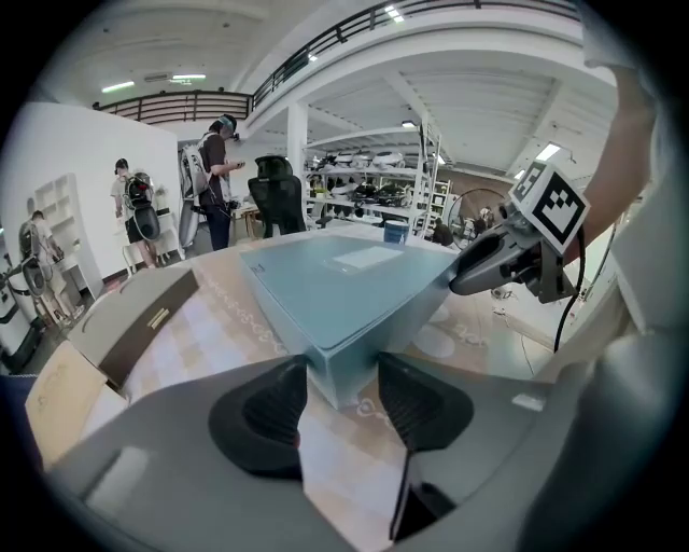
Determine whether pixel (407,362) or pixel (307,300) is closer to the camera. Answer: Pixel (407,362) is in front.
Tell me the distance from the camera to pixel (425,286). In centimetres, please. Answer: Its depth is about 11.8 centimeters.
Going by depth from the camera, is pixel (259,356) the nearer one relative to pixel (305,196)? (Y/N) Answer: Y
How far off is pixel (374,202) from whoever took this picture? In centimetres, please. Answer: The depth is 180.0 centimeters.
